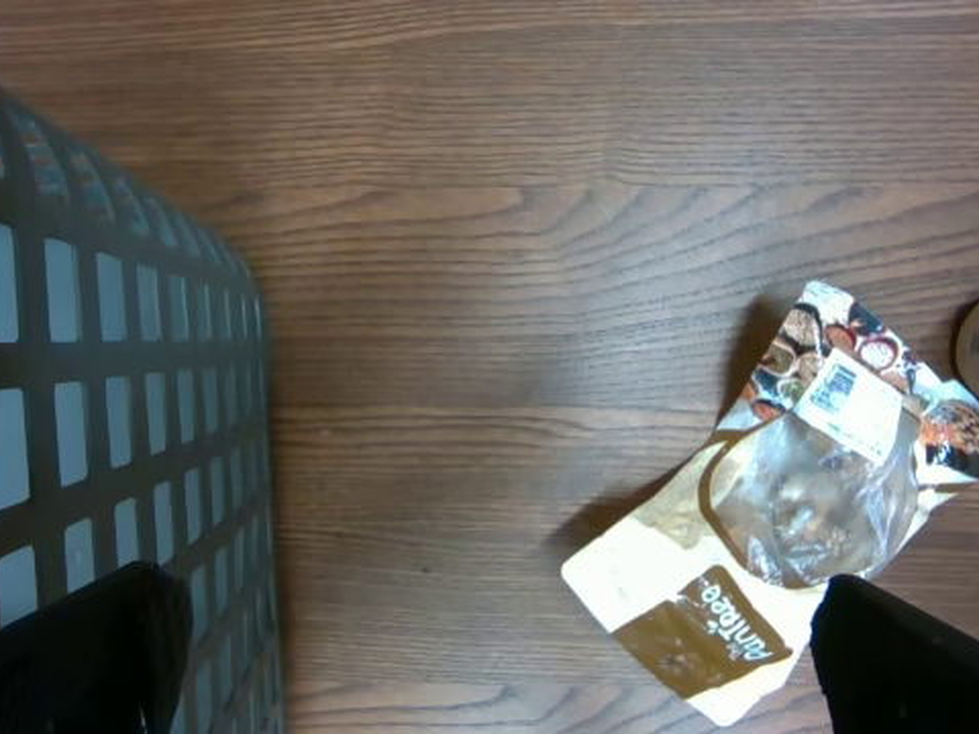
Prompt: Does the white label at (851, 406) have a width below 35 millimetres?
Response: no

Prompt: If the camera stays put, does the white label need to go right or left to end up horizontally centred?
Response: left

